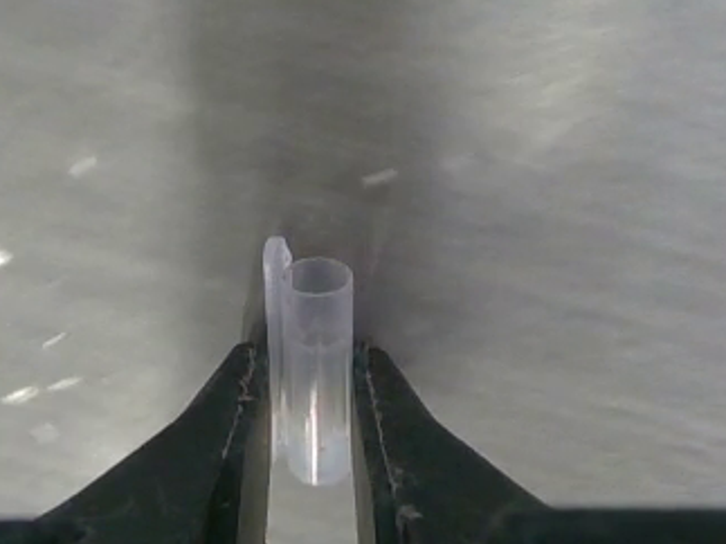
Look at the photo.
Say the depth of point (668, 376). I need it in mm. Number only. 153
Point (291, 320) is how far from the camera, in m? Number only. 0.145
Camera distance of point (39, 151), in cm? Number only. 13.1
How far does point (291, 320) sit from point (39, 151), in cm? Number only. 4.7
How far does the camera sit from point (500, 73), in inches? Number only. 4.9
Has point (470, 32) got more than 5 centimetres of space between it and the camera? Yes.
